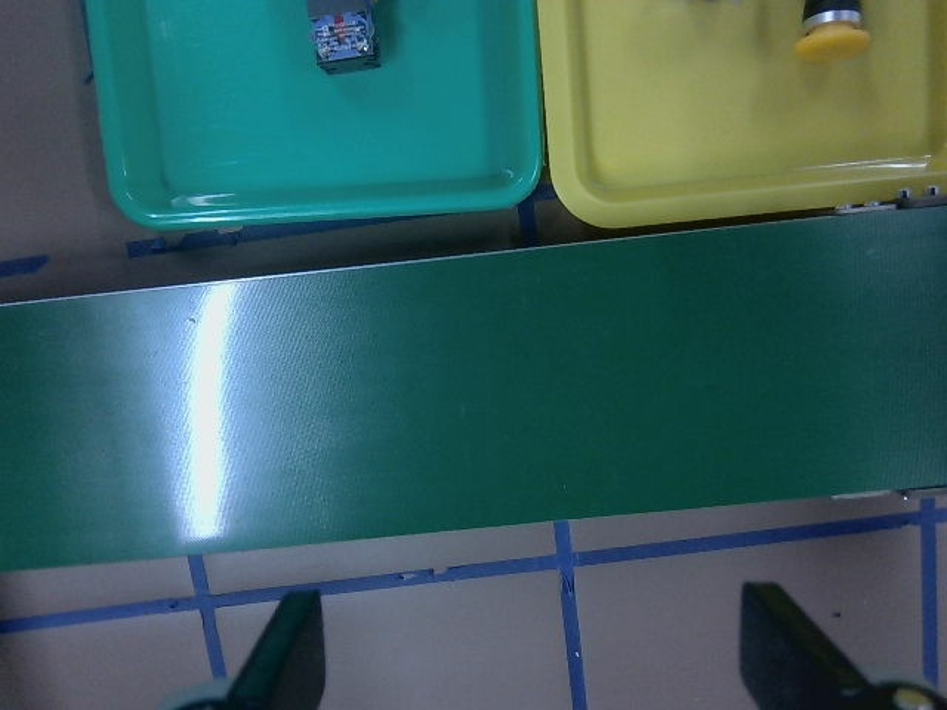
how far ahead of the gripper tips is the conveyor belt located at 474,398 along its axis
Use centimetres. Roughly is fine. about 21 cm
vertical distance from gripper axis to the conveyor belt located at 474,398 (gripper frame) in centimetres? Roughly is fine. up 1 cm
